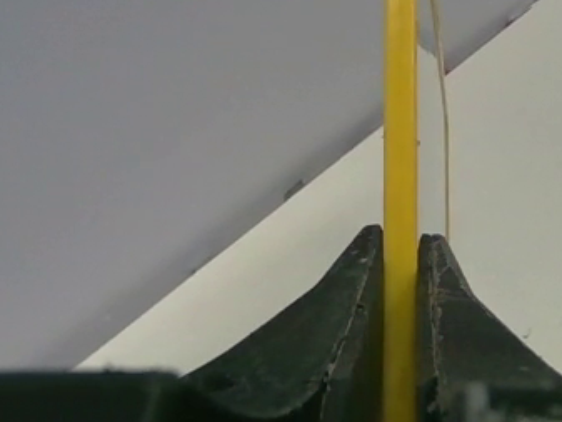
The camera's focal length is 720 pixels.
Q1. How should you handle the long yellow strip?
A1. Gently, without bending it

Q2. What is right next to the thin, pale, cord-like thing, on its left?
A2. A long yellow strip

Q3. At what distance from the camera does pixel (546, 37) appear?
A3. 0.739 m

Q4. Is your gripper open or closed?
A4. Nearly closed, with a narrow gap

